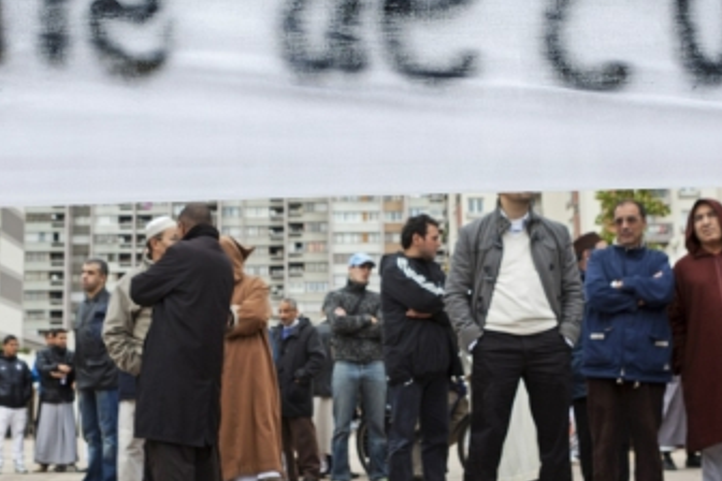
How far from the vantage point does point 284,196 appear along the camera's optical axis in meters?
2.52

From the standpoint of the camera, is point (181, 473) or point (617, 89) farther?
point (181, 473)

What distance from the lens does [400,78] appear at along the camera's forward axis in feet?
8.13

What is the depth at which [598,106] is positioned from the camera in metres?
2.46

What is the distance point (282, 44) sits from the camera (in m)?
2.51

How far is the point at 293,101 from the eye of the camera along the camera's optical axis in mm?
2492

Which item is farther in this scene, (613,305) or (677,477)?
(677,477)

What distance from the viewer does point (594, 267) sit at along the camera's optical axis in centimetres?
798

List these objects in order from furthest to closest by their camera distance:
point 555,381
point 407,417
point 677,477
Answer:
point 677,477
point 407,417
point 555,381

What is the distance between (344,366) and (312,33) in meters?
8.98

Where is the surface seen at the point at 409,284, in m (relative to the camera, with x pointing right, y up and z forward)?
(0.33, -0.30, 9.07)

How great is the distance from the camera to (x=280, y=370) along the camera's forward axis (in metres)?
13.7

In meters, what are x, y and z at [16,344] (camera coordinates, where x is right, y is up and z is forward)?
(-4.85, -1.46, 18.47)

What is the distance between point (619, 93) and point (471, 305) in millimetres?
4290

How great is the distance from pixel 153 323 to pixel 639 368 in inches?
113

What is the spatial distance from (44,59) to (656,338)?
586 cm

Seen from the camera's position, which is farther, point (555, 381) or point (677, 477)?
point (677, 477)

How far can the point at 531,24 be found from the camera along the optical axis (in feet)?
8.21

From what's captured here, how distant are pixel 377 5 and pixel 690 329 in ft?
19.1

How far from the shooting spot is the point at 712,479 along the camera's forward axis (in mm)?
7957

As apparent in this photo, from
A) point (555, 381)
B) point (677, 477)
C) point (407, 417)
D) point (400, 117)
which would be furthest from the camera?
point (677, 477)

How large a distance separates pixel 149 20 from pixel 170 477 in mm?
4640

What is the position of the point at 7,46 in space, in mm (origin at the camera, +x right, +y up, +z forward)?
(-683, 376, 2514)
